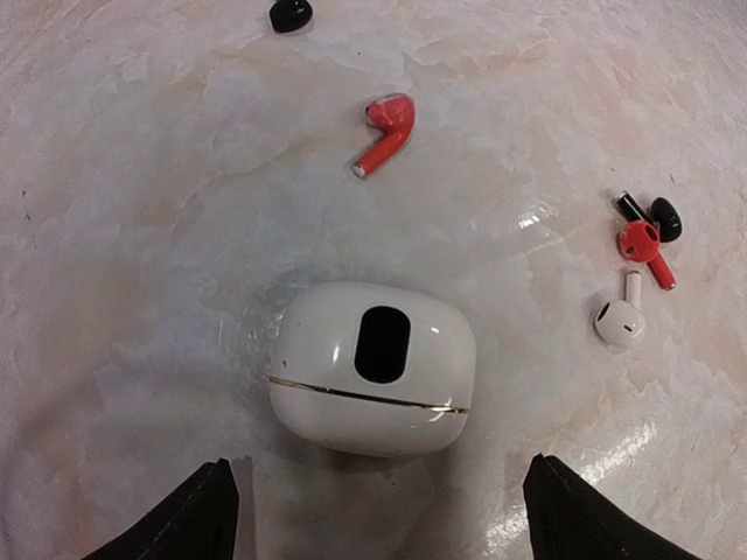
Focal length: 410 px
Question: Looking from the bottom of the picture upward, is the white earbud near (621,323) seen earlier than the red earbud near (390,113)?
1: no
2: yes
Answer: 2

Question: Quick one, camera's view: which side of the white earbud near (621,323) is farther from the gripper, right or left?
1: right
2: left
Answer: 1

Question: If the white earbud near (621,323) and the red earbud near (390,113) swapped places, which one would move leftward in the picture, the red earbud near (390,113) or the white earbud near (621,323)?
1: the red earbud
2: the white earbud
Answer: 2

